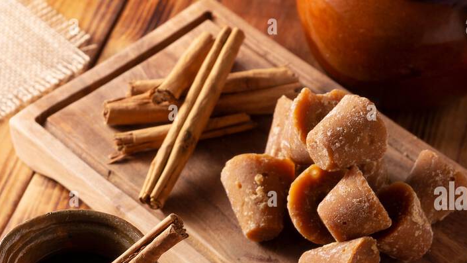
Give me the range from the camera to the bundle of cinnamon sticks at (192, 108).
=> 714 millimetres
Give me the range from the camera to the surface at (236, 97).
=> 731 millimetres
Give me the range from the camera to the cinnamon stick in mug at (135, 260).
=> 583 millimetres
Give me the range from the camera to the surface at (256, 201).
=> 663 millimetres
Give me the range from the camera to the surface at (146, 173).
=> 709 millimetres
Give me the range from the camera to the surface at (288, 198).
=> 655 millimetres
